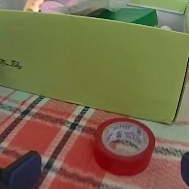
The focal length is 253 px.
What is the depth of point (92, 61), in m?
0.21
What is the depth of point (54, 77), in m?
0.23
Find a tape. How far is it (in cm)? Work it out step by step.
Location: (124, 146)
Opposite edges: (94, 139), (152, 154)
Size in pixels = √((152 − 94)² + (154 − 139)²) = 60 px
Physical size ≈ 4.5 cm
Distance from the camera = focal length × physical size / size in pixels = 253 × 4.5 / 60 = 19.0 cm
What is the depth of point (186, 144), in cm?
20.9
